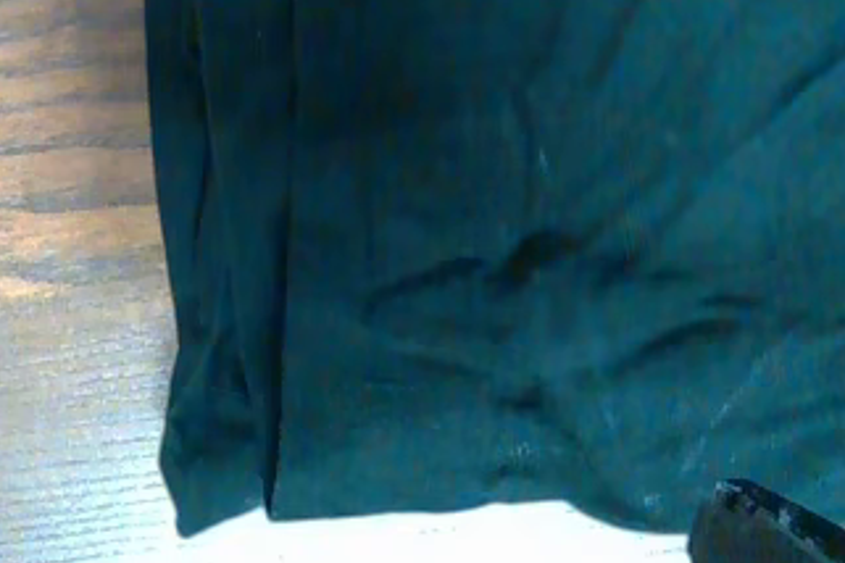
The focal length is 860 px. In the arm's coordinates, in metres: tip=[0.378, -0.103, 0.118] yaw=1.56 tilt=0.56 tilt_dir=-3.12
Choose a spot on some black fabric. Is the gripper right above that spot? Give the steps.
Black fabric: pixel (646, 198)
Spot straight below the gripper: (301, 414)
Gap right in the picture ≈ 0.089 m
Gap up in the picture ≈ 0.056 m
Picture right, in the arm's axes = (cos(yaw), sin(yaw)) = (cos(1.56), sin(1.56)) = (0.011, 1.000)
Picture up, in the arm's axes = (-sin(yaw), cos(yaw)) = (-1.000, 0.011)
Move = gap right × picture right + gap up × picture up = 0.089 × (0.011, 1.000) + 0.056 × (-1.000, 0.011) = (-0.055, 0.090) m
Goal = tip + move = (0.378, -0.103) + (-0.055, 0.090) = (0.323, -0.013) m
Distance to move = √((-0.055)² + 0.090²) = 0.105 m
Lined up (within 0.02 m)? 0.105 ≥ 0.02, so no
